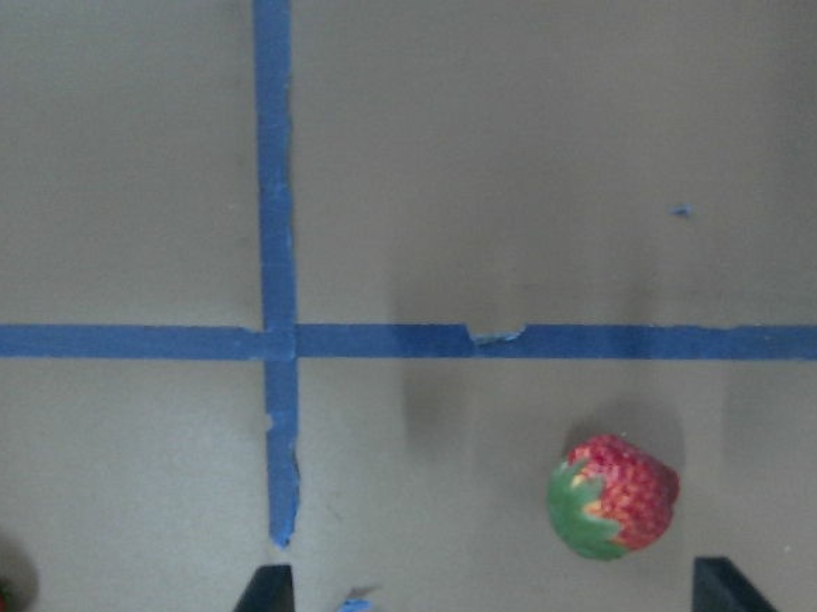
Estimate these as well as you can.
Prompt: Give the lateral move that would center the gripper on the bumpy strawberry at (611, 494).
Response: right 0.031 m

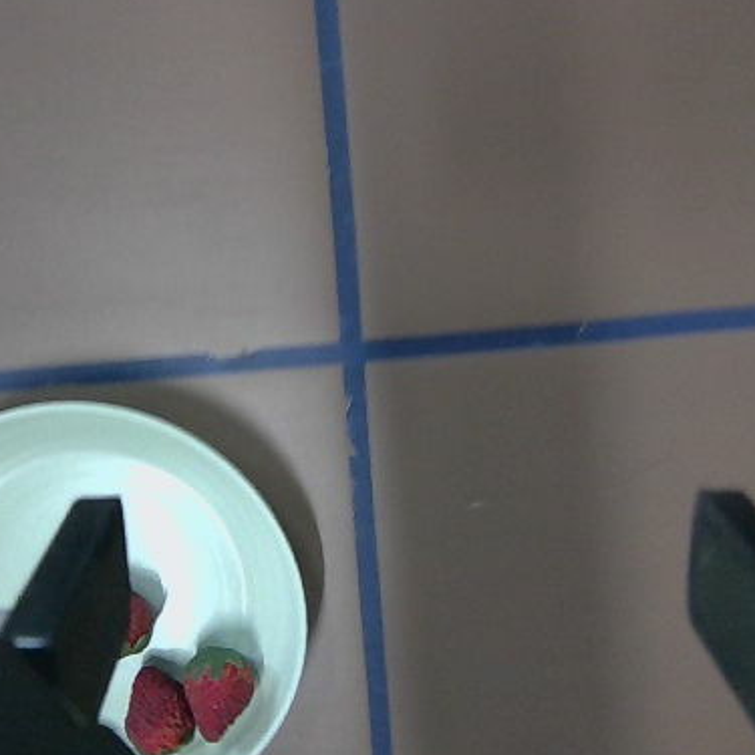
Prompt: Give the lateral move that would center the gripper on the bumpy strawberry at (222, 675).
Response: left 0.067 m

